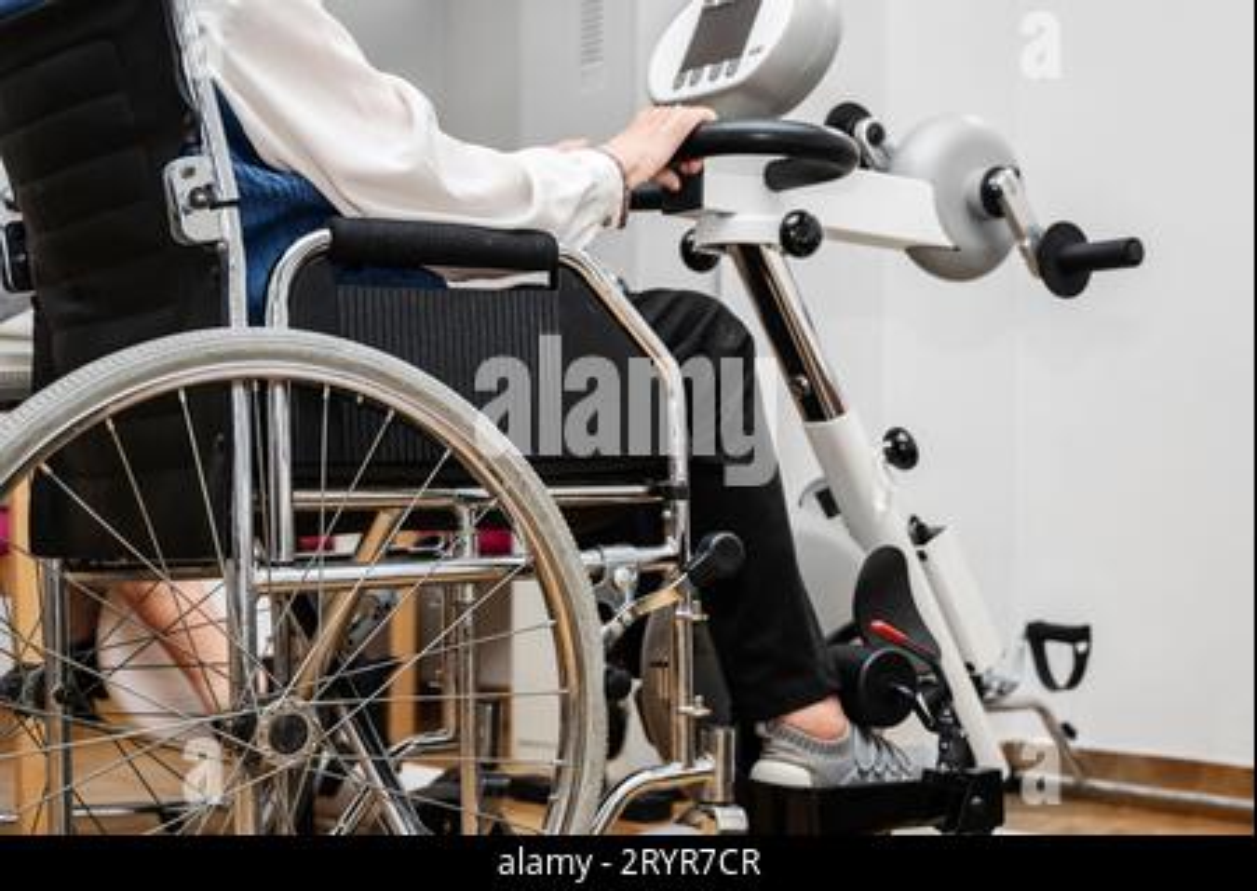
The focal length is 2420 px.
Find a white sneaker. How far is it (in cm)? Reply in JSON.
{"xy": [833, 761], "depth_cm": 265.5}
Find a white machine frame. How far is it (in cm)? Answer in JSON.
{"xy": [836, 420], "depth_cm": 286.5}
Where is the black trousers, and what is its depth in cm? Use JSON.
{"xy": [752, 515], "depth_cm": 259.1}
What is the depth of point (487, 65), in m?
3.012
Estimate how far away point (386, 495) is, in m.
2.206
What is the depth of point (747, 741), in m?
2.680
